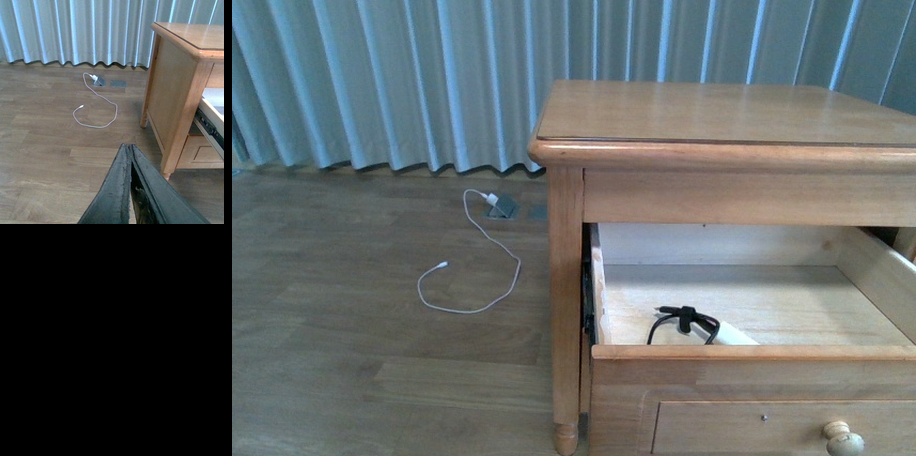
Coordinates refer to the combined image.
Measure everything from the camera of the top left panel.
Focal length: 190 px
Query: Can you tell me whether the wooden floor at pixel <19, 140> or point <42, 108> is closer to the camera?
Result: The wooden floor at pixel <19, 140> is closer to the camera.
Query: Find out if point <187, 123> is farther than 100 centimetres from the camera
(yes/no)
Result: No
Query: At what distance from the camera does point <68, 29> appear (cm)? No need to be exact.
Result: 159 centimetres or so.
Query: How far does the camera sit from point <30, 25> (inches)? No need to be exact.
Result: Point <30, 25> sits about 62 inches away.
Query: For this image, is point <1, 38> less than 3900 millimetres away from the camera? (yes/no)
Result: Yes
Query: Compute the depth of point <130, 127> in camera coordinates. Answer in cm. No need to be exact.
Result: 102 centimetres.
